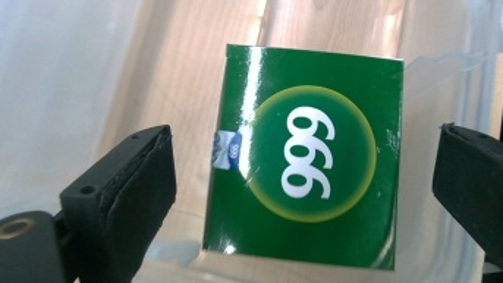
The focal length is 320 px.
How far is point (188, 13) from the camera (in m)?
0.228
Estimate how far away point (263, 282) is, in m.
0.196
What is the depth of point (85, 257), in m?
0.064
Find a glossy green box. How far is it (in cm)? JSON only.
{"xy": [302, 207], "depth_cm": 12.5}
